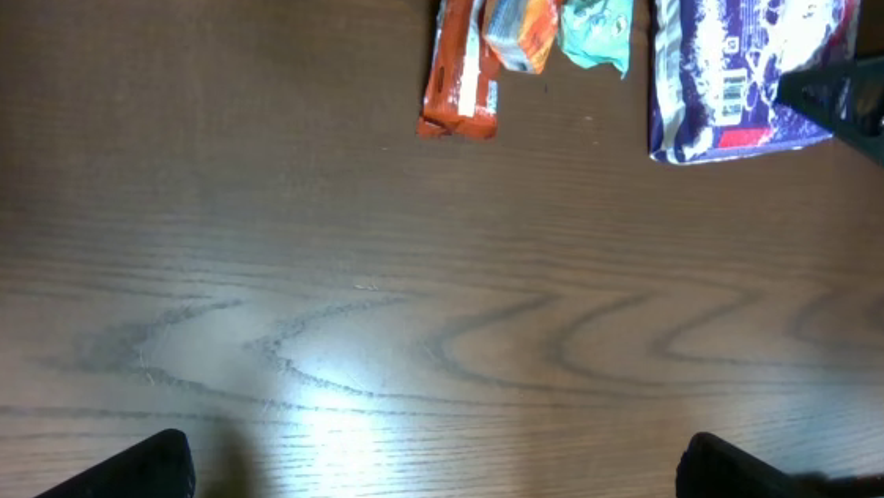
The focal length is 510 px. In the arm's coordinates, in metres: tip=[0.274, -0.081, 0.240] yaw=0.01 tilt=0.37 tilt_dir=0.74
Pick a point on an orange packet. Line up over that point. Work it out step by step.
Orange packet: at (462, 90)
Where the gripper would land: (323, 252)
Error right in the picture ≈ 0.083 m
Error up in the picture ≈ 0.100 m
Picture right, in the arm's axes = (cos(yaw), sin(yaw)) = (cos(0.01), sin(0.01)) = (1.000, 0.010)
Picture up, in the arm's axes = (-sin(yaw), cos(yaw)) = (-0.010, 1.000)
Move = error right × picture right + error up × picture up = 0.083 × (1.000, 0.010) + 0.100 × (-0.010, 1.000) = (0.082, 0.101) m
Target = tip + move = (0.274, -0.081) + (0.082, 0.101) = (0.356, 0.020) m
Distance to move = √(0.082² + 0.101²) = 0.130 m
Lined up before moving (within 0.02 m)? 0.130 ≥ 0.02, so no
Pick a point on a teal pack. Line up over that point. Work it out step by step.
Teal pack: at (594, 32)
Where the gripper would land: (323, 252)
Error right in the picture ≈ 0.158 m
Error up in the picture ≈ 0.134 m
Picture right, in the arm's axes = (cos(yaw), sin(yaw)) = (cos(0.01), sin(0.01)) = (1.000, 0.010)
Picture up, in the arm's axes = (-sin(yaw), cos(yaw)) = (-0.010, 1.000)
Move = error right × picture right + error up × picture up = 0.158 × (1.000, 0.010) + 0.134 × (-0.010, 1.000) = (0.157, 0.136) m
Target = tip + move = (0.274, -0.081) + (0.157, 0.136) = (0.431, 0.055) m
Distance to move = √(0.157² + 0.136²) = 0.208 m
Lined up before moving (within 0.02 m)? 0.208 ≥ 0.02, so no
